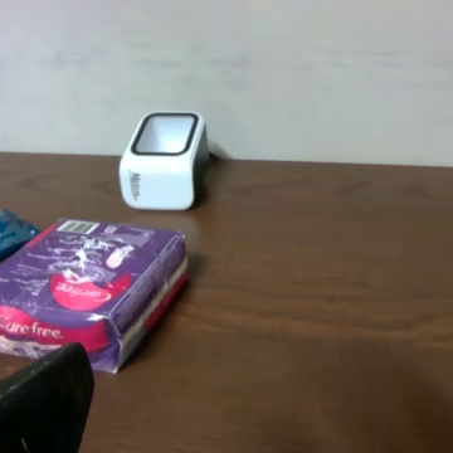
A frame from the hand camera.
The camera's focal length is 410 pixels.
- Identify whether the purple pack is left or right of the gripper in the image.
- Left
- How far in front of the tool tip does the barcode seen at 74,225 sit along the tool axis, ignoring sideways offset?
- About 24.6 centimeters
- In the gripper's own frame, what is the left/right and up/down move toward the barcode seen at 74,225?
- 18.6 centimeters to the left, then 7.6 centimeters down
